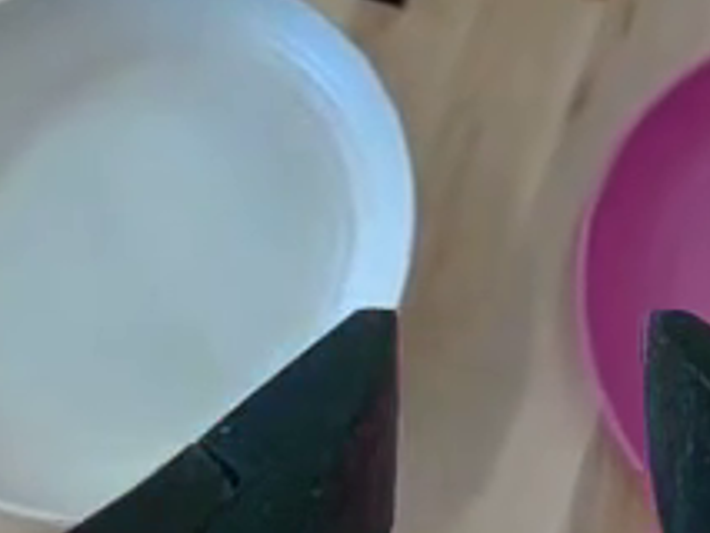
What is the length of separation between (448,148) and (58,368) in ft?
0.52

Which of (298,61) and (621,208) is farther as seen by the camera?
(298,61)

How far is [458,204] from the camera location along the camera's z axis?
388 millimetres

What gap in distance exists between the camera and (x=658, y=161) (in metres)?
0.37

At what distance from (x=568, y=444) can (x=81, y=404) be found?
166 mm

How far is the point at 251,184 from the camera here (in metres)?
0.40

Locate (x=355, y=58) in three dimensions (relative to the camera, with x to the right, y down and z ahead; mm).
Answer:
(1, -73, 372)

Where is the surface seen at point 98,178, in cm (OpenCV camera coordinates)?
(-9.4, -3.3, 40.5)

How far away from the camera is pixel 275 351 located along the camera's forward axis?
1.242ft

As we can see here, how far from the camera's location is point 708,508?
0.283 ft

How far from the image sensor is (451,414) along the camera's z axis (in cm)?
37.0

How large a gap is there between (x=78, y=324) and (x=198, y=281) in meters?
0.04

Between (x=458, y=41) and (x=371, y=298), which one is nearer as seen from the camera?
(x=371, y=298)

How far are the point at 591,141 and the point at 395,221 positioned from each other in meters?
0.08

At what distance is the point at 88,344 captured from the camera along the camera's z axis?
389 mm

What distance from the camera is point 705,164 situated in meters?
0.37

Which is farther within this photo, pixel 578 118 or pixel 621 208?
pixel 578 118

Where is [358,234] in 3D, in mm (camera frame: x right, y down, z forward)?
(2, -12, 379)

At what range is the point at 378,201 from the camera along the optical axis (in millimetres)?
373

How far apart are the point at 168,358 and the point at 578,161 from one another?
0.528ft

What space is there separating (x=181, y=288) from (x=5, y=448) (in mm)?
77
